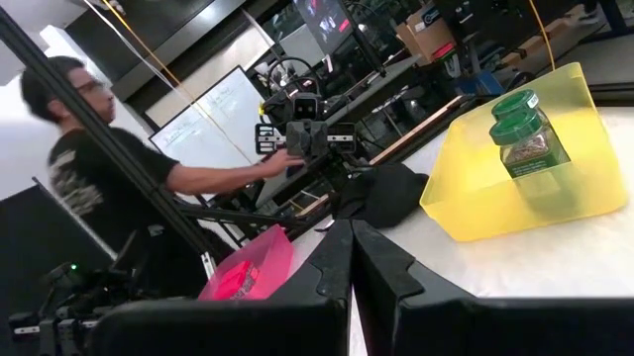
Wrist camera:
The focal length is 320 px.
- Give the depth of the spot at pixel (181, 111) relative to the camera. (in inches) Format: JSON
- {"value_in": 130.5}
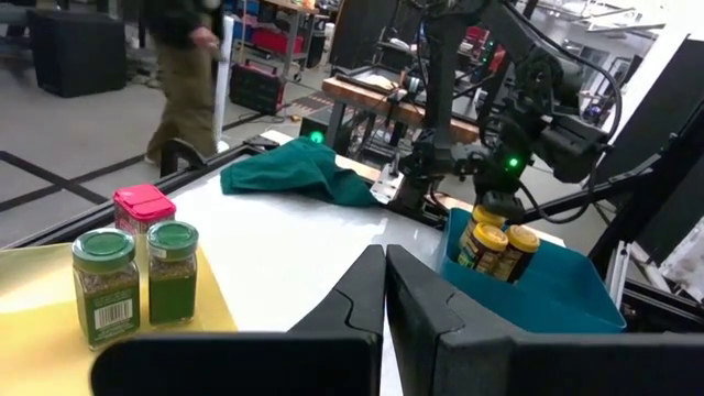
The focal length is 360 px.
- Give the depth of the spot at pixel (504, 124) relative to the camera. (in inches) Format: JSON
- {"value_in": 20.3}
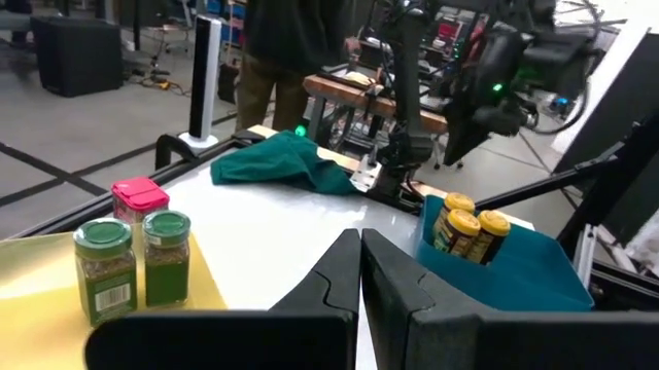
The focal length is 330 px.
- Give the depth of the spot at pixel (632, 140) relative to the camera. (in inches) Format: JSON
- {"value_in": 21.7}
